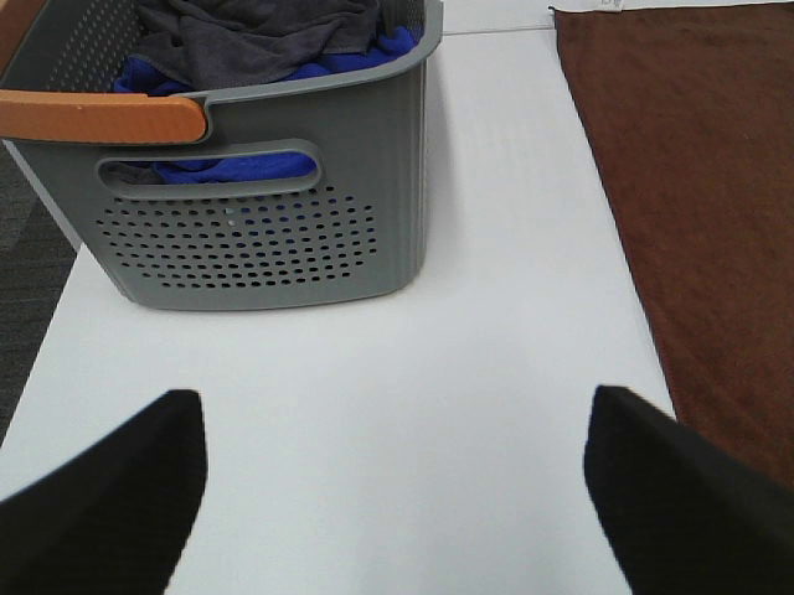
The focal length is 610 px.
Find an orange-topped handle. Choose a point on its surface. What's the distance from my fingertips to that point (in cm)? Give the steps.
Where the fingertips would meet: at (394, 431), depth: about 12.1 cm
Orange-topped handle: at (101, 118), depth: about 29.6 cm
Forward = object depth - fingertip depth = 29.6 - 12.1 = 17.5 cm
Right of the fingertips: about -14.1 cm
Down from the fingertips: about -10.5 cm
Total distance = sqrt(forward^2 + right^2 + down^2) = sqrt(17.5^2 + (-14.1)^2 + (-10.5)^2) = 24.8 cm
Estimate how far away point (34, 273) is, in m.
1.42
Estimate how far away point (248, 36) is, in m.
0.55
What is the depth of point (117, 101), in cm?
29.3
